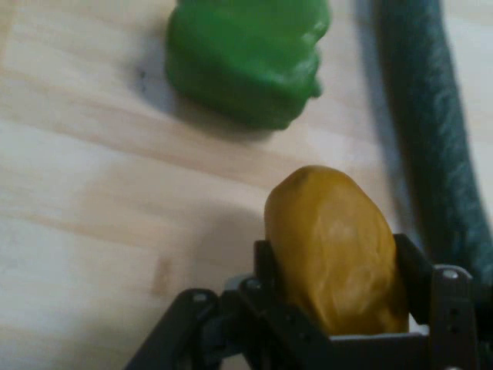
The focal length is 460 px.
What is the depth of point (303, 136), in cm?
27.7
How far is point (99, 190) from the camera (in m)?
0.24
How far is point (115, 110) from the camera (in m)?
0.25
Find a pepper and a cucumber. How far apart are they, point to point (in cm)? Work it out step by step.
Pepper: at (246, 58), depth ≈ 22.7 cm
Cucumber: at (439, 139), depth ≈ 26.2 cm
Gap across the image ≈ 11.3 cm
Depth gap = 26.2 - 22.7 = 3.5 cm
Straight-line distance = √(gap across the image² + depth gap²) = √(11.3² + 3.5²) = 11.8 cm
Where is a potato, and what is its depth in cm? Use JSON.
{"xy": [335, 246], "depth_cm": 15.5}
